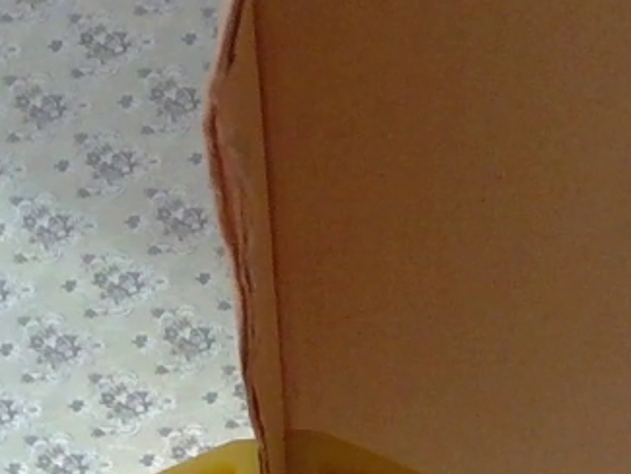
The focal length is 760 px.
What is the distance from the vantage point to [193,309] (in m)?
0.735

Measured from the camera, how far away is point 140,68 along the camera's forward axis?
71.9 centimetres

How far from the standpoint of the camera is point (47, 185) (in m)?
0.716

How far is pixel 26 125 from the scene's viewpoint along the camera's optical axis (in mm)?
710

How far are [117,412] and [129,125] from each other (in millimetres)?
278

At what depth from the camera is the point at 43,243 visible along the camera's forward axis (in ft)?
2.356

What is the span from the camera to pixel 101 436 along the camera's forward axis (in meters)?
0.733

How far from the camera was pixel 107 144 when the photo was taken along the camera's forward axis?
2.360 feet

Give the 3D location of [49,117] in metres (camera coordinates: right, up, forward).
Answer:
(-0.257, 0.115, 0.712)

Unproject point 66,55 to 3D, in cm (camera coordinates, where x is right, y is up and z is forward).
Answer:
(-24.1, 17.6, 71.1)

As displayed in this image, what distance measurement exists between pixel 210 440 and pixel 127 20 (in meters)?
0.415

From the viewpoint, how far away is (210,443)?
0.744m

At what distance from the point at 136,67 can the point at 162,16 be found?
0.181ft

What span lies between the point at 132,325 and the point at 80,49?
0.892 feet

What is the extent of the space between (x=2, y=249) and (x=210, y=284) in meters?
0.203

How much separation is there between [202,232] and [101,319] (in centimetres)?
12.9

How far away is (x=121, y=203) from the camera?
2.374 ft

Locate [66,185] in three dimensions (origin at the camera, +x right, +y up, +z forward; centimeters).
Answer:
(-24.0, 5.0, 71.7)
